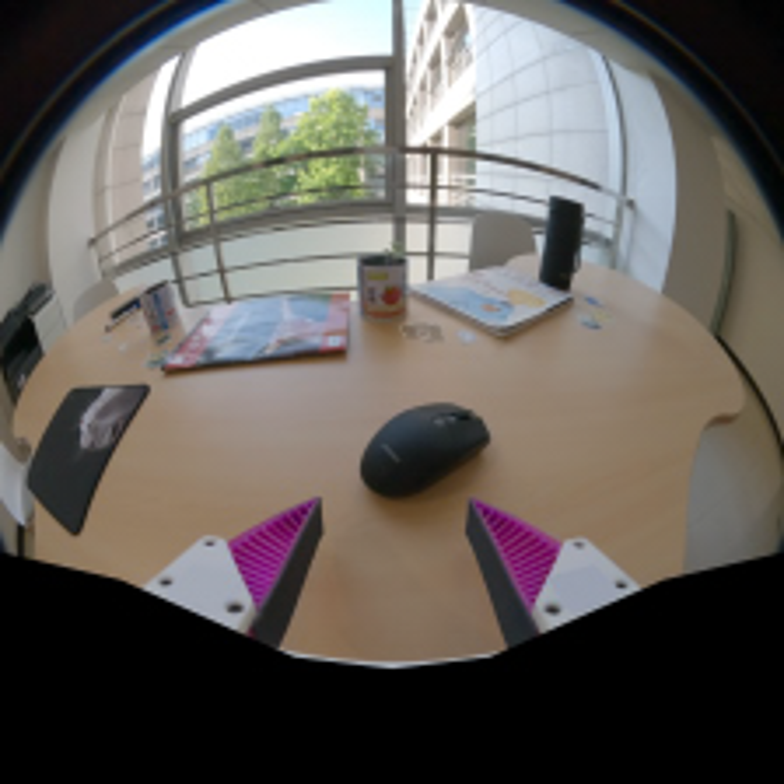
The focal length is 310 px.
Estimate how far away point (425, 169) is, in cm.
134.3
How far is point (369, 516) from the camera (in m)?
0.208
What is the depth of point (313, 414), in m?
0.289
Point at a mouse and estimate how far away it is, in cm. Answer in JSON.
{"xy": [418, 446], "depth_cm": 21.5}
